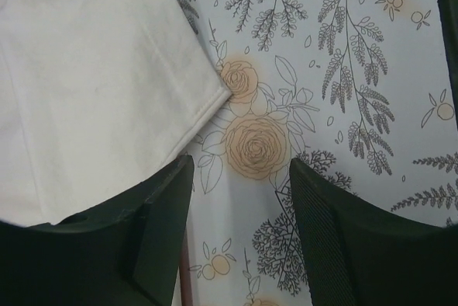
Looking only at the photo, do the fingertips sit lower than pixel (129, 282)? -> no
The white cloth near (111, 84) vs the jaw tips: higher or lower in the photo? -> higher
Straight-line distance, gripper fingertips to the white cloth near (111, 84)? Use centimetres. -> 10.0
